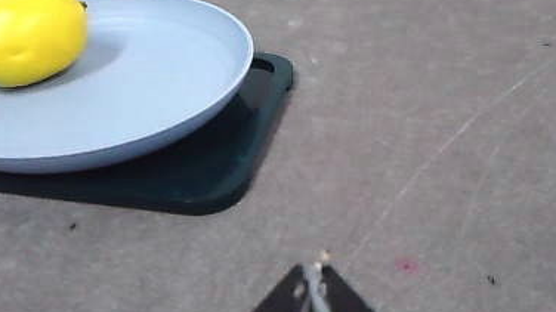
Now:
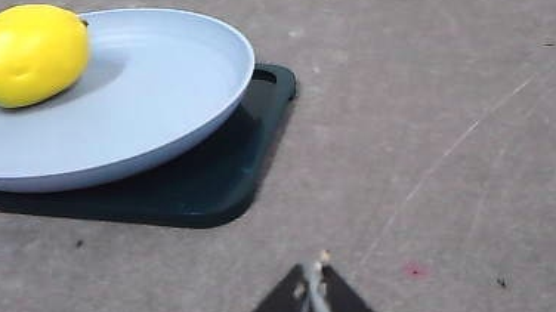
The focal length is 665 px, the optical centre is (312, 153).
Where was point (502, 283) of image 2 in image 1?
[491, 280]
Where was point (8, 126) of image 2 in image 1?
[4, 105]
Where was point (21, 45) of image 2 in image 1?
[19, 24]
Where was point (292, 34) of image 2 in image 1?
[291, 24]
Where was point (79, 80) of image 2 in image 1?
[76, 62]
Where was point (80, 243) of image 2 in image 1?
[74, 226]
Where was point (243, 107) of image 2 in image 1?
[240, 95]
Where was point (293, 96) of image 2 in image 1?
[290, 86]
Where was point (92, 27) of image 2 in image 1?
[90, 9]
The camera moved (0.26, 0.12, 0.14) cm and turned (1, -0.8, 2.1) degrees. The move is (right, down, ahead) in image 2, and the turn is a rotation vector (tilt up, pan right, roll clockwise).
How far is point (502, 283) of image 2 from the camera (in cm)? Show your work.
Match in image 1: (491, 280)
Lens distortion: small
Corrected for the turn = (491, 280) rotated by (-1, 0.8, -2.1) degrees = (506, 286)
Shift in x = 506 - 502 = 4 px, too small to triangulate
Estimated depth ~ 29.1 cm
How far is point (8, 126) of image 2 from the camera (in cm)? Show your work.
Match in image 1: (4, 105)
Lens distortion: small
Corrected for the turn = (4, 105) rotated by (-1, 0.8, -2.1) degrees = (14, 128)
Shift in x = 14 - 8 = 6 px, too small to triangulate
Estimated depth ~ 39.3 cm
